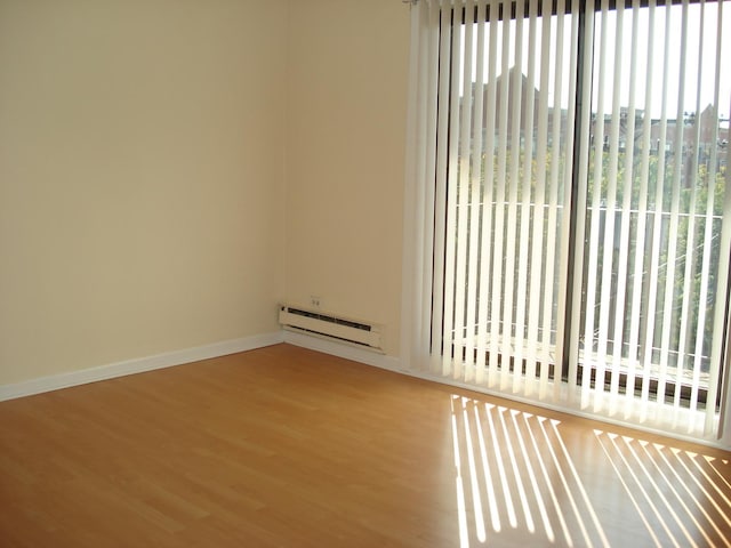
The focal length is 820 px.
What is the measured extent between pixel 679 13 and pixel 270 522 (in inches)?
123

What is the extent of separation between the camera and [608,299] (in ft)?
14.6

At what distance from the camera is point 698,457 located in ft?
13.4

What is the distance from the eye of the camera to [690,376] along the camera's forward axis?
166 inches

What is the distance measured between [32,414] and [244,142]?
2.34 meters

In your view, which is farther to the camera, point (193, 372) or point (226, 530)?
point (193, 372)

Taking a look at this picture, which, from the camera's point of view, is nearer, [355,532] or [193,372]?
[355,532]

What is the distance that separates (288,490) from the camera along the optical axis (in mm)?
3582

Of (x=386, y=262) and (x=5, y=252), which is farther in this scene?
(x=386, y=262)

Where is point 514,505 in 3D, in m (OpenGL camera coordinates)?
(0.64, -0.99, -3.50)

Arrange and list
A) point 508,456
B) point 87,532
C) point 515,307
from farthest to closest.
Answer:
point 515,307 → point 508,456 → point 87,532

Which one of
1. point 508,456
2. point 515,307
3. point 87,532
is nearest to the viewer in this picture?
point 87,532

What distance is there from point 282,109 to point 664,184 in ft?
9.41

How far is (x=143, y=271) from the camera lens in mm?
5211

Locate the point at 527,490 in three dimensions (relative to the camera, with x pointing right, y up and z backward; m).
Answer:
(0.72, -0.97, -3.65)

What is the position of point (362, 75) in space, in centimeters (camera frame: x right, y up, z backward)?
(-2, 133, -546)

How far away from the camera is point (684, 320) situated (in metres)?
4.16

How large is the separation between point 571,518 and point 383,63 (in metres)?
3.17

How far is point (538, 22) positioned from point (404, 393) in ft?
7.56

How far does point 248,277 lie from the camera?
5.90 metres

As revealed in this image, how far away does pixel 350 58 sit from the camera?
552 cm

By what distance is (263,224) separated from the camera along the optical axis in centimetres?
594

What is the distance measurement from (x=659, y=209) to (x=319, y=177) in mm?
2461
